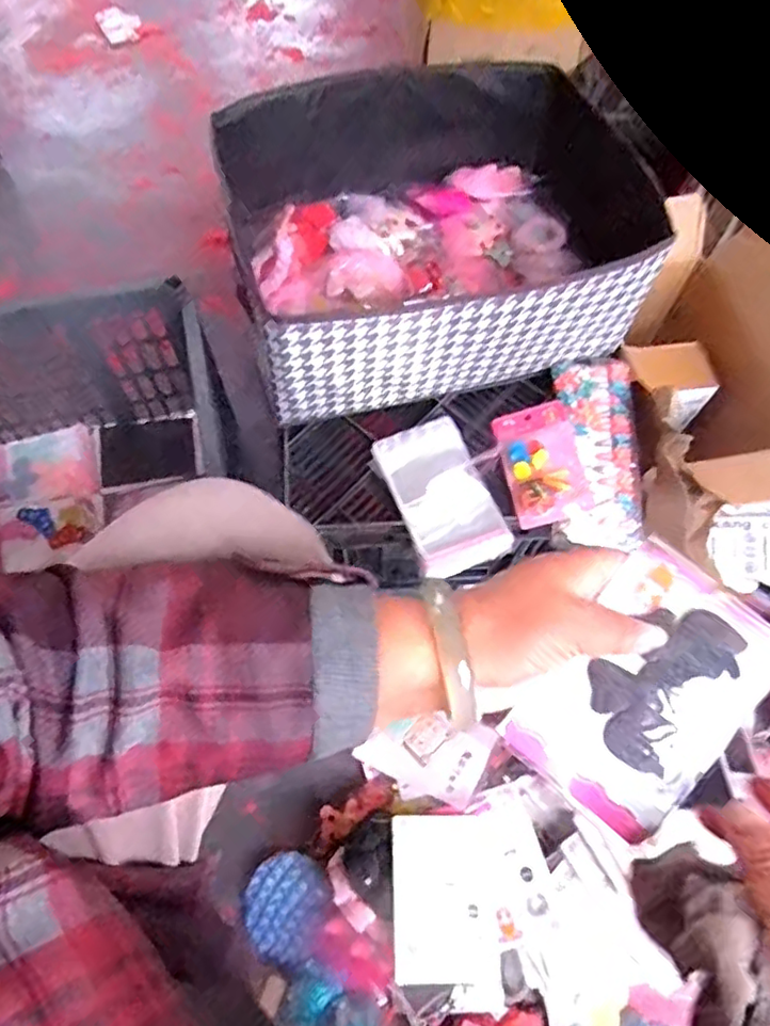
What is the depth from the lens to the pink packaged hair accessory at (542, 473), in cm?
69.3
